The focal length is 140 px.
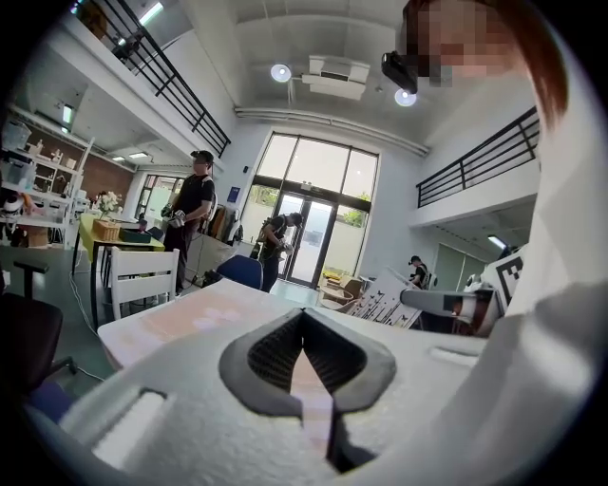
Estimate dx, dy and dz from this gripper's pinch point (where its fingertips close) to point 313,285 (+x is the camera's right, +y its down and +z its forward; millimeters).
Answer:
(279, 1210, 3692)

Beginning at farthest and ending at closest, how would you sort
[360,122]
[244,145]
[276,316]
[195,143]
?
[244,145], [360,122], [195,143], [276,316]

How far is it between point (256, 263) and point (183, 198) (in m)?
1.24

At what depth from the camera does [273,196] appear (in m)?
4.02

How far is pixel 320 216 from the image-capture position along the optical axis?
3899 millimetres

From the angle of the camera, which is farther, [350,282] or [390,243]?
[390,243]

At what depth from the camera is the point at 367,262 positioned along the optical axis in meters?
3.50

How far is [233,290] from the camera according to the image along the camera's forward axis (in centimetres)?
68.4

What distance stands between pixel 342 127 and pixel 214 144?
12.448ft

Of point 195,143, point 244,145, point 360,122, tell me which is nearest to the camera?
point 195,143

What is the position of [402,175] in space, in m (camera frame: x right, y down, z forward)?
(2.943, -1.911, 3.575)

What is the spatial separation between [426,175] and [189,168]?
24.459 feet

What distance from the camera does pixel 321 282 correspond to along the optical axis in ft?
12.33

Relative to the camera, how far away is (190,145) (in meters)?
2.40

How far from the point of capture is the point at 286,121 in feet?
12.66

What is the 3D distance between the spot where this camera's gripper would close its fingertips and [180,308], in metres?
0.55

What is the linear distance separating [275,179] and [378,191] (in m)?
2.97

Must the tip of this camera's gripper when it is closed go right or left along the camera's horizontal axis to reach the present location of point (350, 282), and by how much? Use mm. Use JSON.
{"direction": "right", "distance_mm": 953}

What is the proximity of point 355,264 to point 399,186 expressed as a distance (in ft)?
8.53

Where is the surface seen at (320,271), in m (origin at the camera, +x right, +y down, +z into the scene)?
(0.463, 0.890, 3.797)

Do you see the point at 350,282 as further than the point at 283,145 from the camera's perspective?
No

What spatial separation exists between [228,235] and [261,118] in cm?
385.5

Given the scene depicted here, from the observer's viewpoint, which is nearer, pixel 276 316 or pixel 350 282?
pixel 276 316

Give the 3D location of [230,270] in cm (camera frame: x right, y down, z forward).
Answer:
(-66.1, 28.1, 120.2)

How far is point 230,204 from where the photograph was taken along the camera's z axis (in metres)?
3.69

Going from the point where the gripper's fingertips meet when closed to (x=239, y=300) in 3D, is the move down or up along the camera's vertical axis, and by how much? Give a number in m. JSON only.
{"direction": "down", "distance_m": 0.236}

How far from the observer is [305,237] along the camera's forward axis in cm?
388.8
